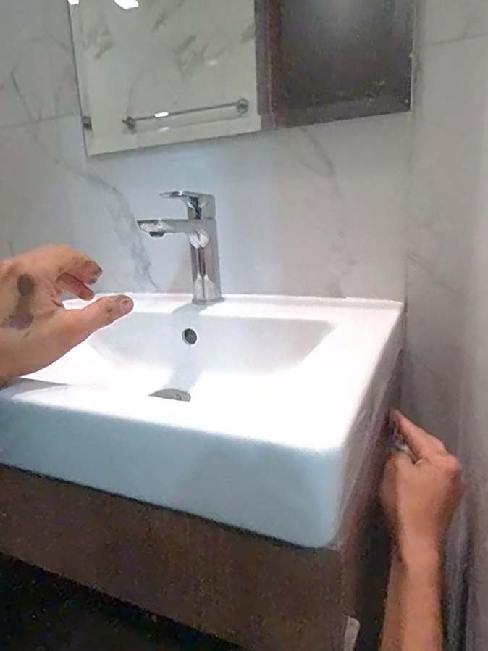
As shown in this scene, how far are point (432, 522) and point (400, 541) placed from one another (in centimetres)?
3.0

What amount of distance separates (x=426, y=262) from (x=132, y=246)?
0.484m

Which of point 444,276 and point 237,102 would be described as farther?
point 237,102

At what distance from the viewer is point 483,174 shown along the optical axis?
1.758 feet

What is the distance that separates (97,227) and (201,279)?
0.269 metres

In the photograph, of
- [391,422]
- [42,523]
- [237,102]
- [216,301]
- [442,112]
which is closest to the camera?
[391,422]

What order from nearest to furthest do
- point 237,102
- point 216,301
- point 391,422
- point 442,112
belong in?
point 391,422 → point 442,112 → point 216,301 → point 237,102

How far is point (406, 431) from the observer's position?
0.430 metres

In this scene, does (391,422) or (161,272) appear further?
(161,272)

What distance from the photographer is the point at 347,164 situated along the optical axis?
0.586m

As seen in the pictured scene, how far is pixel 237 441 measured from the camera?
24.3 centimetres

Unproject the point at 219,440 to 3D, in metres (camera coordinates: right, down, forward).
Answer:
(-0.014, 0.066, 0.248)

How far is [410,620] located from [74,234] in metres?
0.743

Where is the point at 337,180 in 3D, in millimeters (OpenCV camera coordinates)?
(129, -200, 595)

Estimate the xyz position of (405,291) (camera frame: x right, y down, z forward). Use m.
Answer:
(0.225, -0.047, 0.599)

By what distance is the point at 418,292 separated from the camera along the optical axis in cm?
59.0

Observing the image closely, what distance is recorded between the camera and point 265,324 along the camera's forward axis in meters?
0.554

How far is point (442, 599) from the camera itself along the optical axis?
317 millimetres

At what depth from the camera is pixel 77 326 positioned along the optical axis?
33.3 centimetres

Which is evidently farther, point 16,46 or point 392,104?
point 16,46

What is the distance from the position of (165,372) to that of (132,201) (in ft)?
1.044

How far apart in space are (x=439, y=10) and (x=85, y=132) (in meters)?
0.582

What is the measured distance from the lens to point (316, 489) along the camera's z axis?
9.02 inches
